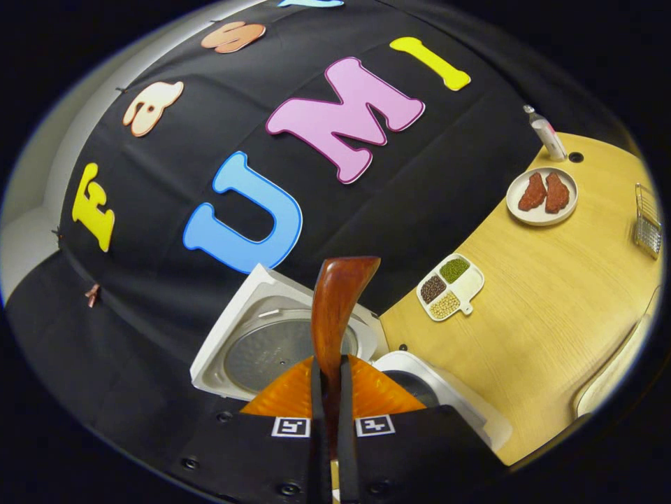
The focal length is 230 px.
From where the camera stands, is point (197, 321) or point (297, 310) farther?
point (197, 321)

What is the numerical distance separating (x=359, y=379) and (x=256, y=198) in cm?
53.6

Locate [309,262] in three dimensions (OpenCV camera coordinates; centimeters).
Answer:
(-7.3, 3.2, 61.9)

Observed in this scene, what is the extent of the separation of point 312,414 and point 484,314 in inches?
16.96

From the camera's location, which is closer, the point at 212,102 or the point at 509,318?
the point at 509,318

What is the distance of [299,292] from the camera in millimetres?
220

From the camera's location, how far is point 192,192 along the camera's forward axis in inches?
19.86

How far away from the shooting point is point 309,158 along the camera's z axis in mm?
512

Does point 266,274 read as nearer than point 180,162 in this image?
Yes

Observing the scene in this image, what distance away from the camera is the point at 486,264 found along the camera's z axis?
1.429 ft

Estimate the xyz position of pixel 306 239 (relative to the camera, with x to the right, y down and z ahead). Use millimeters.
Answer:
(-77, -39, 593)

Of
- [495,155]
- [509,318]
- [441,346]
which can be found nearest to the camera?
[509,318]

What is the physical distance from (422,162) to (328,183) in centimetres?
26.6

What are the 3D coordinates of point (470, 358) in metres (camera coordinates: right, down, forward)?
(0.258, 0.225, 0.323)

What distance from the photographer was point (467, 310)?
0.386 metres

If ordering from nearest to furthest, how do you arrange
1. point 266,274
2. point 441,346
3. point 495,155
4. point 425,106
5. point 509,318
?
point 266,274 → point 509,318 → point 441,346 → point 425,106 → point 495,155

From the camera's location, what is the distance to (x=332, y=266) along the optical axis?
107 mm

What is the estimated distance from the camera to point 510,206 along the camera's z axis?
421 mm

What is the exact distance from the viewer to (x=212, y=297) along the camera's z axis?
63.8 centimetres

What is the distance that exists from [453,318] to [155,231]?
2.812ft

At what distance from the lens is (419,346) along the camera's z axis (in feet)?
1.471

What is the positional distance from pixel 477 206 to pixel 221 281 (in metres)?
0.840

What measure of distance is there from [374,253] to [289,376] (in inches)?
21.46
